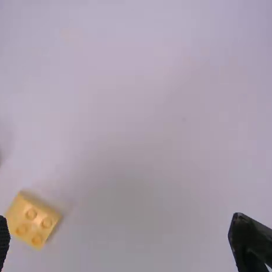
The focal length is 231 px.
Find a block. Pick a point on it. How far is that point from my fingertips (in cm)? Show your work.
Where the fingertips would meet: at (118, 227), depth ≈ 9.5 cm
Block: at (33, 219), depth ≈ 20.3 cm
Ahead = object depth − fingertip depth = 20.3 − 9.5 = 10.8 cm
Right of the fingertips ≈ -7.5 cm
Down from the fingertips ≈ 3.3 cm
Distance = √(ahead² + right² + down²) = √(10.8² + (-7.5)² + 3.3²) = 13.6 cm
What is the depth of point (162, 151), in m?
0.24
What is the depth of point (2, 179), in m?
0.22
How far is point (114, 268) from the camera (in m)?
0.23
